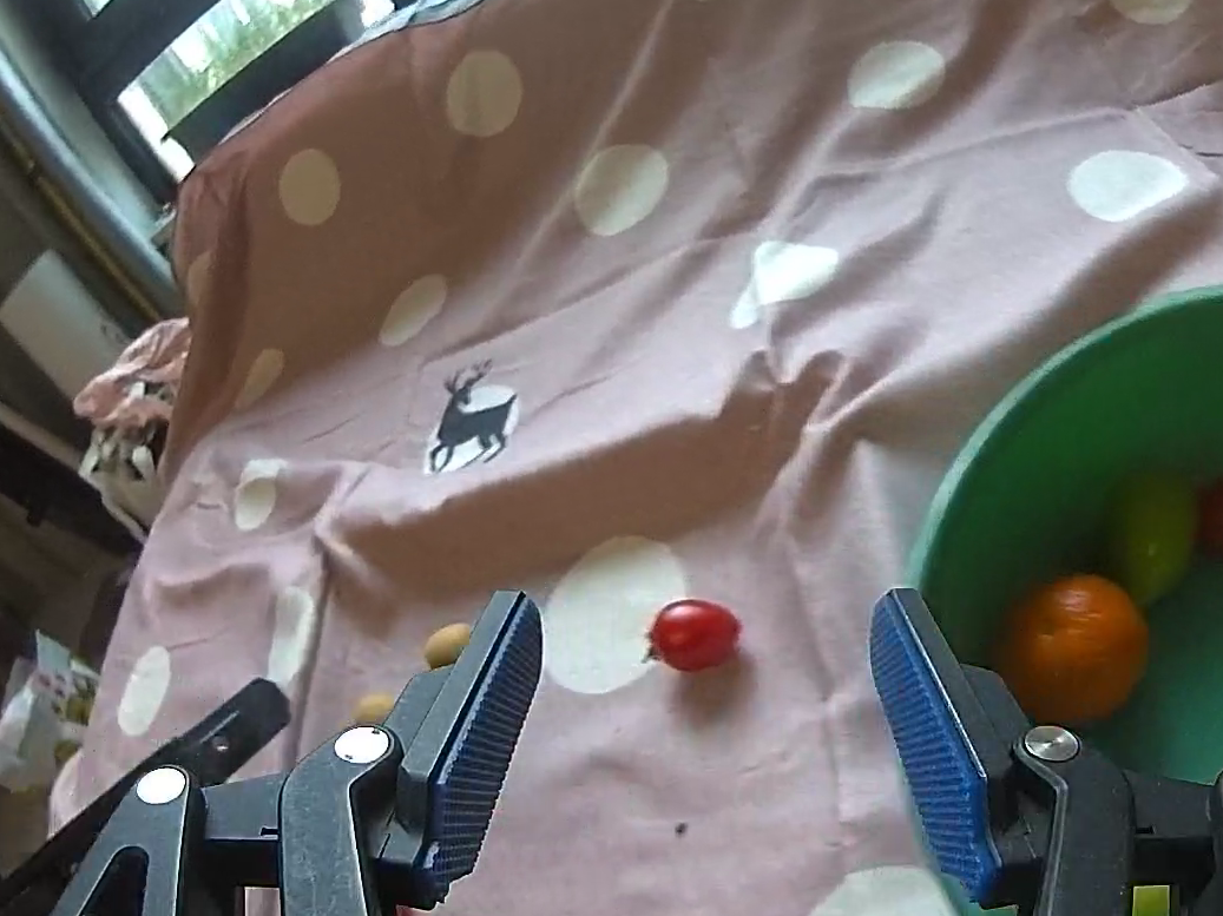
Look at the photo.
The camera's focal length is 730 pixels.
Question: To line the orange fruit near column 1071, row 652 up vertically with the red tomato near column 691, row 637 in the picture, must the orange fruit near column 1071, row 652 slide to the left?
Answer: yes

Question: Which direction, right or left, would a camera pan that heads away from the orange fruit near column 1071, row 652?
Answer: left

